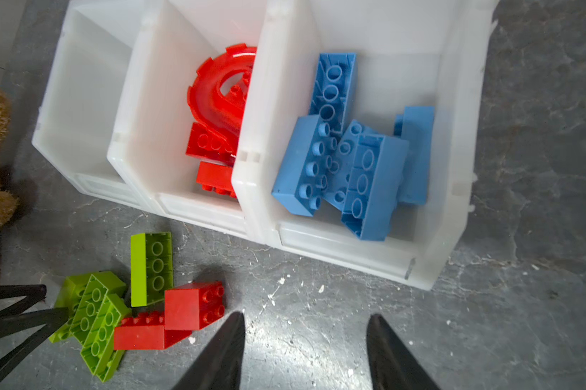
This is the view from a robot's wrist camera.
Q1. which way would the short red lego at <193, 307> have to go, left or right, to be in the middle of the frame horizontally?
1. left 2. right
A1. 2. right

Q2. Can you tell me if the bin at <342, 245> is right or left of the arch in this shot?
1. left 2. right
A2. 2. right

Q3. Vertically in the frame, which direction is the bin at <342, 245> from the short red lego at <193, 307>: down or up?
1. down 2. up
A3. 2. up

Q4. Moving forward 4.5 cm, would the gripper's fingertips stop short of the bin at <342, 245>?
1. Yes 2. No
A4. 1. Yes

Q5. Up or down in the image: which way must the arch move to reach the short red lego at <193, 307>?
1. up 2. down
A5. 2. down

Q6. Will the fingertips go beyond the short red lego at <193, 307> if the gripper is pushed forward 10 cm?
1. No 2. Yes
A6. 2. Yes

